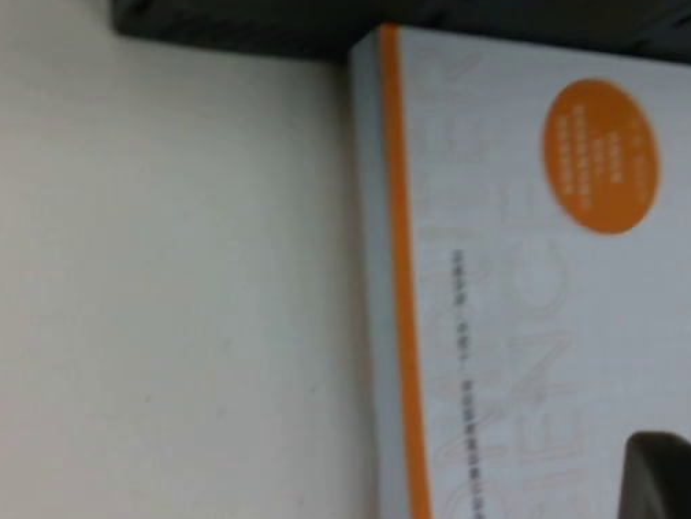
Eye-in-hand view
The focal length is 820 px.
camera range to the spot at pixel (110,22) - 27 cm
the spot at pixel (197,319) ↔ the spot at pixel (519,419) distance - 10 cm
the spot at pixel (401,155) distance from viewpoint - 25 cm
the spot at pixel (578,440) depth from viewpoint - 25 cm
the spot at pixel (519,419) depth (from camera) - 25 cm
